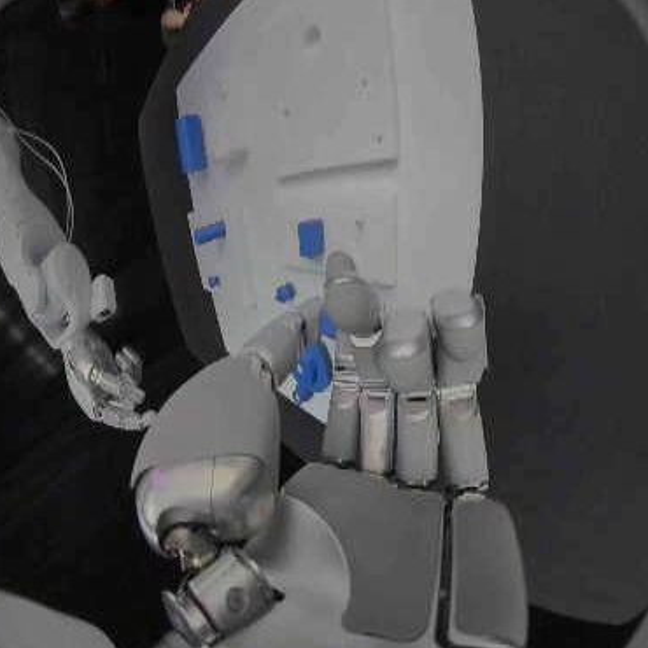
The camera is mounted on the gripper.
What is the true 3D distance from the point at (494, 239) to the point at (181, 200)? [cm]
47.5 cm or so.
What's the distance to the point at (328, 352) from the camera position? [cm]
Looks like 23.1 cm.
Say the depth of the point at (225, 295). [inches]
Around 12.8 in.
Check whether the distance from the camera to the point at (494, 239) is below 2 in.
No.
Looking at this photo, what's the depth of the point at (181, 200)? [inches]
I'd say 14.9 in.
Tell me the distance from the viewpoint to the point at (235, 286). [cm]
About 29.6 cm.
